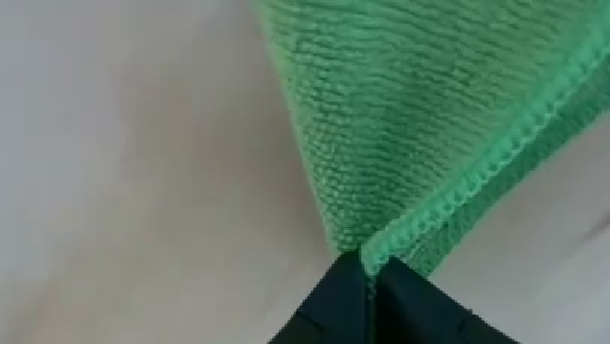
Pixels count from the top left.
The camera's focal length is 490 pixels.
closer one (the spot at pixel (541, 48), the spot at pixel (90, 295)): The spot at pixel (541, 48)
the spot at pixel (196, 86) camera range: 10 cm
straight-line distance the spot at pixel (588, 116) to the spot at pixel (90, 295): 12 cm
